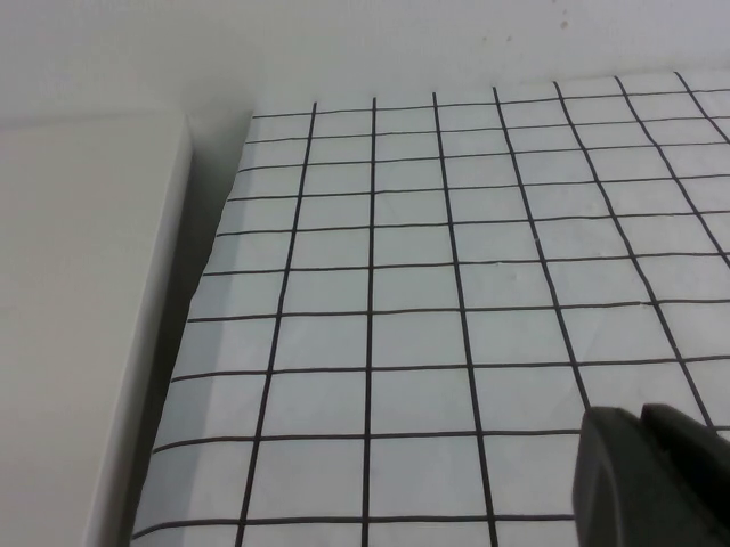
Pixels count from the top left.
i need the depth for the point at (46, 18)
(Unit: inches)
About 21.3 in

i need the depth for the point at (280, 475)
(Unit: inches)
About 11.8 in

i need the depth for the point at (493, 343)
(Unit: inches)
About 13.9 in

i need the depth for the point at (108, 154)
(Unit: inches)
About 21.4 in

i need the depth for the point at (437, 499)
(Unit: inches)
About 11.2 in

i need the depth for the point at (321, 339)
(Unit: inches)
About 14.3 in

